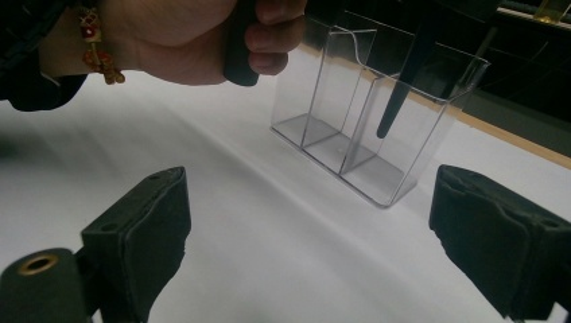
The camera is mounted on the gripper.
The distance from the camera to point (329, 77) exceeds that to point (527, 281) by 14.1cm.
The 3D distance between point (113, 46) and point (252, 120) comes to 13.3cm.
In camera coordinates, point (252, 120) has a depth of 27.6cm.
Point (69, 127) appears at a camera distance of 21.9cm.
Of point (369, 277) and point (253, 189), the one in front from the camera's view is point (369, 277).
Point (113, 46) sits 16.4cm from the camera.
Point (527, 281) lies at a distance from point (253, 189) of about 16.0cm.
